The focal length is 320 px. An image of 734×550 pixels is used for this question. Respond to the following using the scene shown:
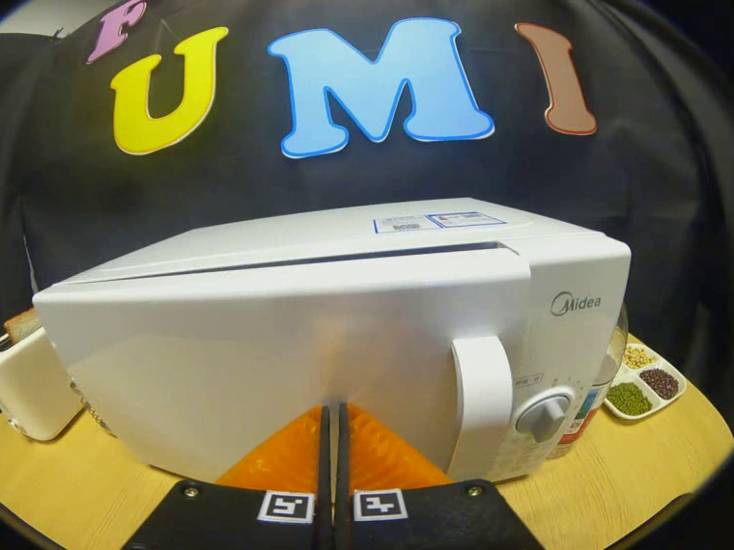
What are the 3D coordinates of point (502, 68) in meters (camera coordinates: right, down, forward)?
(0.244, -0.405, 0.391)

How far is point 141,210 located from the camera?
503mm

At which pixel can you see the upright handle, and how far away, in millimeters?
[483,397], 100 millimeters

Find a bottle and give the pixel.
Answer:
[597,401]

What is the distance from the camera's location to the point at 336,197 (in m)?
0.49

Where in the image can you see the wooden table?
[68,488]

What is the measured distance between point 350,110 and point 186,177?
321 mm

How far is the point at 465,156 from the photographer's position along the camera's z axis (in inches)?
17.92

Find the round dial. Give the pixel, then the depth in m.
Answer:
[543,416], 0.141 m

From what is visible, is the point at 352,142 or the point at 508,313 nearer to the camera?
the point at 508,313

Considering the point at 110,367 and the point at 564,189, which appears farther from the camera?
the point at 564,189

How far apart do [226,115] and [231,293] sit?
51.3 centimetres

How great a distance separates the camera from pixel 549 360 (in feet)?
0.44

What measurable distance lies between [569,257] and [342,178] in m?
0.42

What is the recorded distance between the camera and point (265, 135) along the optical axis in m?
0.47

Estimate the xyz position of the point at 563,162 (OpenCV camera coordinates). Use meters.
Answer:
(0.345, -0.223, 0.438)

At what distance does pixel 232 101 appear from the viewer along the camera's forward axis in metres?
0.44

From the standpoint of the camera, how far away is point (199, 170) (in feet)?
1.59

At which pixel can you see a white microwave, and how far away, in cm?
(328, 310), 11.5 cm

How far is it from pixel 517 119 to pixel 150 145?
0.68 m

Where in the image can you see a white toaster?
(24,388)

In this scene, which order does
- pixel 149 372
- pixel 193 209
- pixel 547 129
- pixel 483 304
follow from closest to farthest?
pixel 483 304
pixel 149 372
pixel 547 129
pixel 193 209

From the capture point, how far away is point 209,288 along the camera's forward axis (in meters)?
0.12
